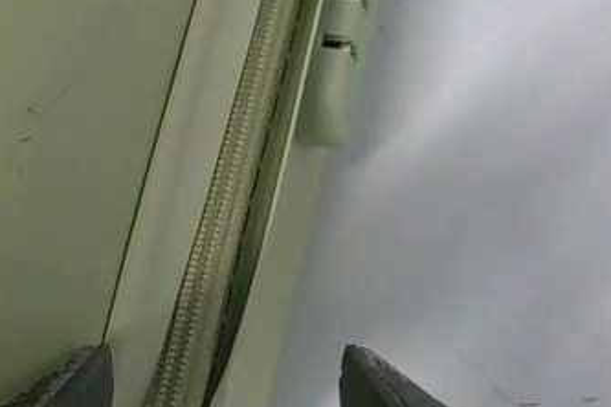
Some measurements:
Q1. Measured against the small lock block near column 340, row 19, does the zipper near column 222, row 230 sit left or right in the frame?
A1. left

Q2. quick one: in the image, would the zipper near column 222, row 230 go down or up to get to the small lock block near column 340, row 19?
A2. up

